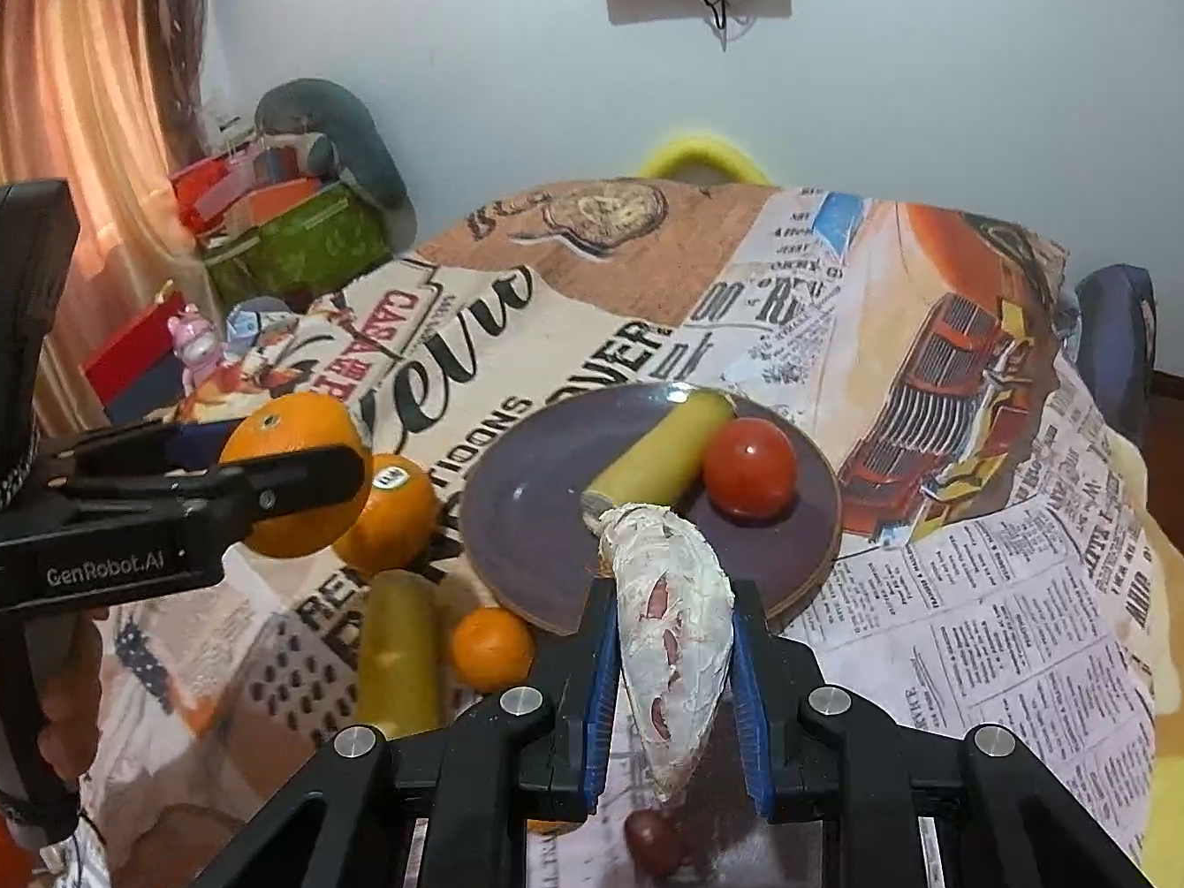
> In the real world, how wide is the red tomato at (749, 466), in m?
0.048 m
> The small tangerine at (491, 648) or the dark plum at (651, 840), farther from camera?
the small tangerine
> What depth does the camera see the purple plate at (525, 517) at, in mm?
277 mm
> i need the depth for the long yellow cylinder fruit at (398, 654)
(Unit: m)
0.196 m
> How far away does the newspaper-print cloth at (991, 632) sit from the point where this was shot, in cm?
20.9 cm
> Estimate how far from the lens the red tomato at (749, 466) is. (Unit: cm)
25.9 cm
